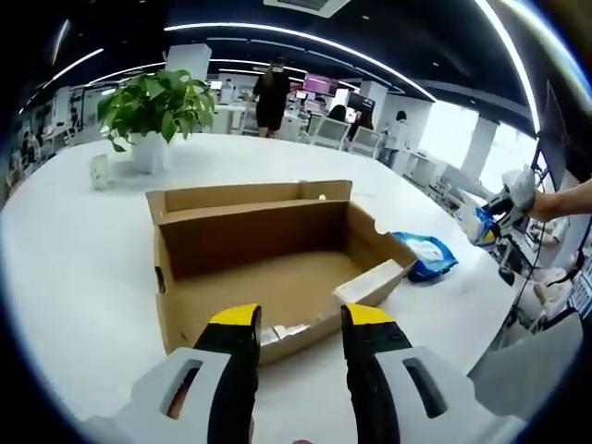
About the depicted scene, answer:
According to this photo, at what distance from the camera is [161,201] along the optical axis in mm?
253

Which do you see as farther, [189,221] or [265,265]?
[265,265]

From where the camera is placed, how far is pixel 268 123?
2.597m

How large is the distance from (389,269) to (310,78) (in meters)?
3.578

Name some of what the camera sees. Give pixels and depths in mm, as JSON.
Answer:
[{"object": "open box", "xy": [268, 268], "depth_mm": 275}]

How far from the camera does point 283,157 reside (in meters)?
0.755

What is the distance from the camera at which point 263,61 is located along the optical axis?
15.394 ft

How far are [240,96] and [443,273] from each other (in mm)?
6423

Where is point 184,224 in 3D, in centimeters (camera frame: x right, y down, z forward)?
(-13.2, 0.5, 18.9)

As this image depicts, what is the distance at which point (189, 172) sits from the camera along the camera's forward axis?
47.8cm

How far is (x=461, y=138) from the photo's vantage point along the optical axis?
3.447 meters

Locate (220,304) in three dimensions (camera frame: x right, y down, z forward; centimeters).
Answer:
(-10.1, 10.4, 20.7)

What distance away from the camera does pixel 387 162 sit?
141.89 inches

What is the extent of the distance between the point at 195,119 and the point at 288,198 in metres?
0.370

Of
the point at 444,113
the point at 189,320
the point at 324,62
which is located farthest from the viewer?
the point at 324,62

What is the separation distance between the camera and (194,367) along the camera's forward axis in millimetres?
48

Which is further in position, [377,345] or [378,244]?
[378,244]

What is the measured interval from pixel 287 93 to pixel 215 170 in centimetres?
250.1
